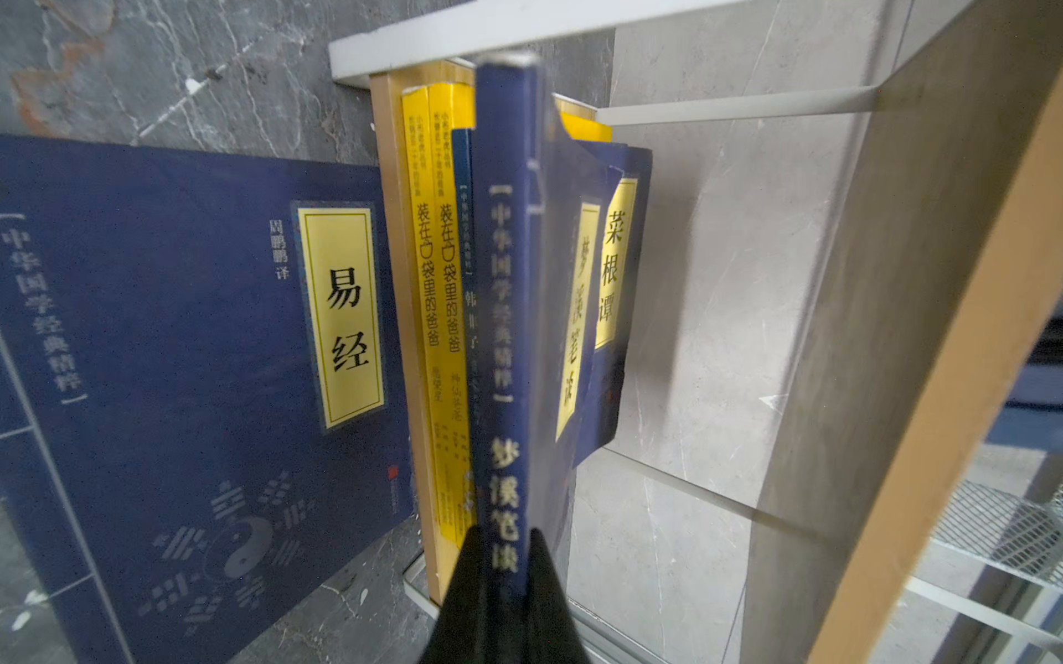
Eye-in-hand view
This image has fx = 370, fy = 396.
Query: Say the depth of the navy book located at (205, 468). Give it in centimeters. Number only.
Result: 13.6
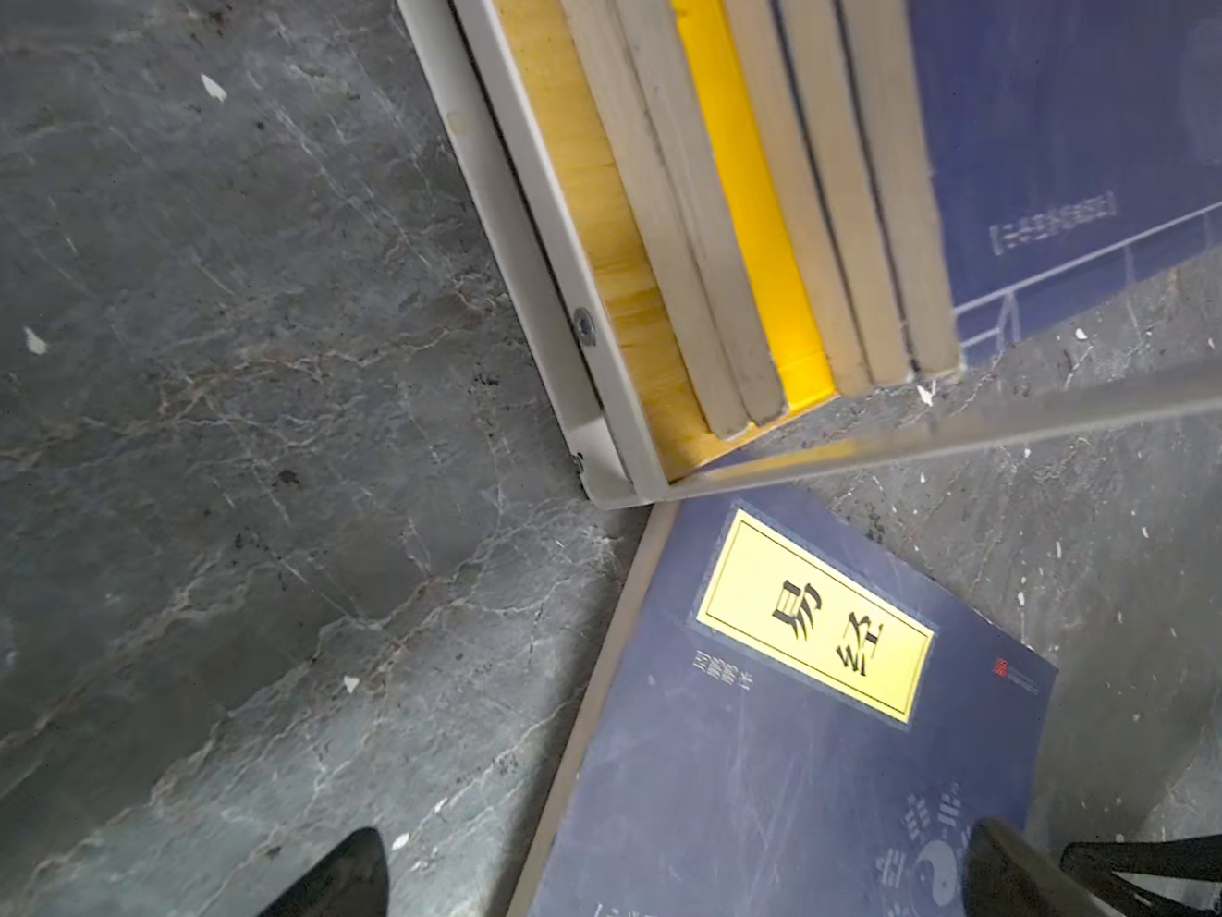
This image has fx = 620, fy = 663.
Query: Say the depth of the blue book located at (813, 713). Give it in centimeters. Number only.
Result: 19.0
